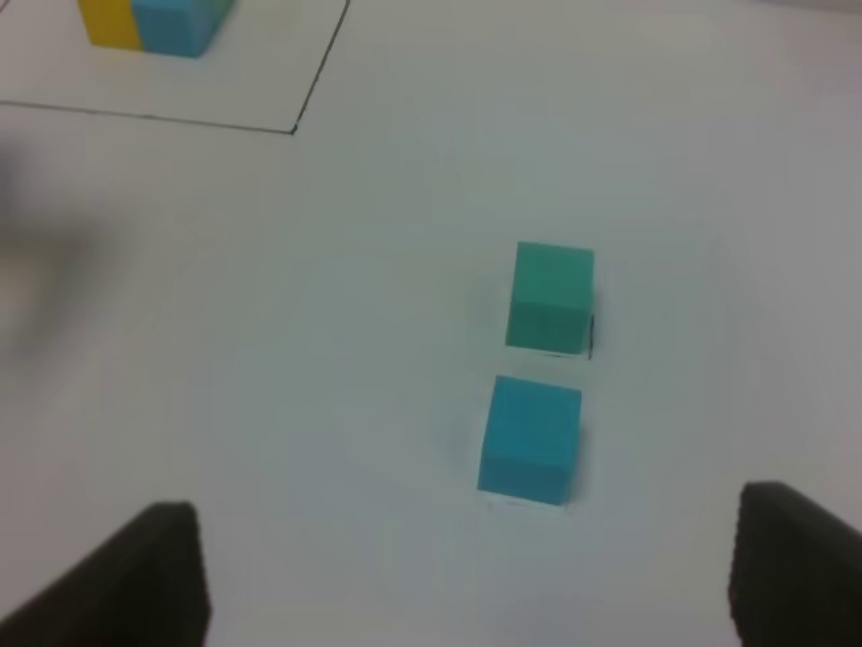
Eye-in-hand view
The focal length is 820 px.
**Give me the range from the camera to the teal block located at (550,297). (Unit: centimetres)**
The depth is 40.8 centimetres.

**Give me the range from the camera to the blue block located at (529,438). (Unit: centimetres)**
The depth is 35.9 centimetres.

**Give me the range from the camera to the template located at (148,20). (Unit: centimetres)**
The depth is 56.8 centimetres.

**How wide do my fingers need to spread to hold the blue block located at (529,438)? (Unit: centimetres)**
Maybe 4.1 centimetres.

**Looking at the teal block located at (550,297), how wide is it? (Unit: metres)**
Something like 0.040 metres.

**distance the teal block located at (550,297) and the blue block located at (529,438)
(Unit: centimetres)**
Estimated: 8.2 centimetres.

